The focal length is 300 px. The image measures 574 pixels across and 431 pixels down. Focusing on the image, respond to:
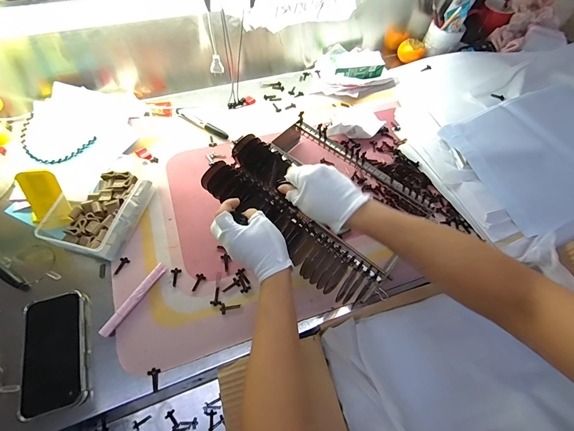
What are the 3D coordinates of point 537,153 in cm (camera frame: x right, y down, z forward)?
(51.8, -12.9, 63.1)

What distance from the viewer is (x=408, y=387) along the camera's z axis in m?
0.456

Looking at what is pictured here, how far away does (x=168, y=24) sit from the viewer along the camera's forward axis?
60.1cm

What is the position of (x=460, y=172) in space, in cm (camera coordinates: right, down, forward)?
(34.7, -8.6, 60.8)

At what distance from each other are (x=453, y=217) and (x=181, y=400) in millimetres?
597

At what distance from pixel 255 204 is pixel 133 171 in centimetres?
27.4

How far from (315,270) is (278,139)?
305mm

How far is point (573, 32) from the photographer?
0.885m

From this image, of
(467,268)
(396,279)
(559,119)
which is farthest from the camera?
(559,119)

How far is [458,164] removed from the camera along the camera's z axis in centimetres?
61.5

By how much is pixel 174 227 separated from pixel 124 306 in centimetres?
14.8

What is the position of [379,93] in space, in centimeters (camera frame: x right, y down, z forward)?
(23.3, -30.6, 76.5)

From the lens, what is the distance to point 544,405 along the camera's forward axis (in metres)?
0.449

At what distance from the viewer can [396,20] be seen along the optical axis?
0.865m

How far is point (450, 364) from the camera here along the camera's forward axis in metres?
0.487

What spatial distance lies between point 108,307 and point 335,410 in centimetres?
36.0

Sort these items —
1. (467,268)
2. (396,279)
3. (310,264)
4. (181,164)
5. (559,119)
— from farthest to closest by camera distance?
(559,119)
(181,164)
(396,279)
(310,264)
(467,268)

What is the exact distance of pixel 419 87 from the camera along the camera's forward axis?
0.752m

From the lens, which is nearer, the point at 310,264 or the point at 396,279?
the point at 310,264

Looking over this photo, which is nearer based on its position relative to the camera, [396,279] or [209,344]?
[209,344]

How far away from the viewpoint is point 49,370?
431 millimetres

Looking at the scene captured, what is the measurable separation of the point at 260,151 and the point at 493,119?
1.689 feet

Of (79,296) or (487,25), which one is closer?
(79,296)
